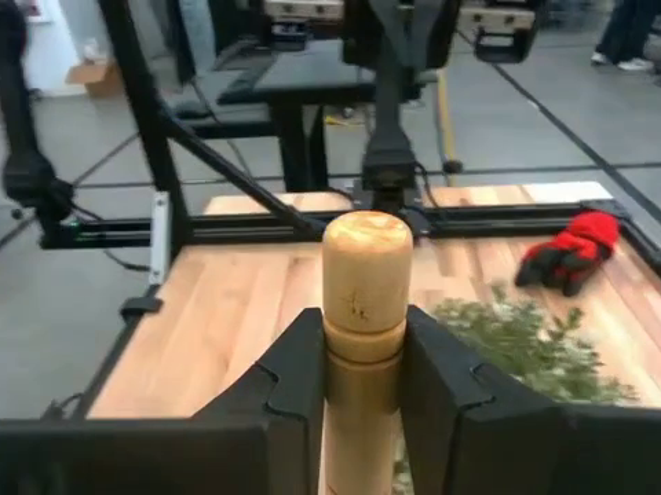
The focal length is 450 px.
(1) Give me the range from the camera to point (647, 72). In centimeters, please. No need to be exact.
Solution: 440
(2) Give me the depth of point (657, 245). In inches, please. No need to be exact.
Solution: 26
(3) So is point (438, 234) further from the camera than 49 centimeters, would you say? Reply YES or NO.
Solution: YES
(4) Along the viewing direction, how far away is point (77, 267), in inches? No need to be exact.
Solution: 90
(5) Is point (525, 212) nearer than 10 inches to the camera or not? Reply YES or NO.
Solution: NO
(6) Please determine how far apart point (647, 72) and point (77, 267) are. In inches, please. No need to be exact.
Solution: 204
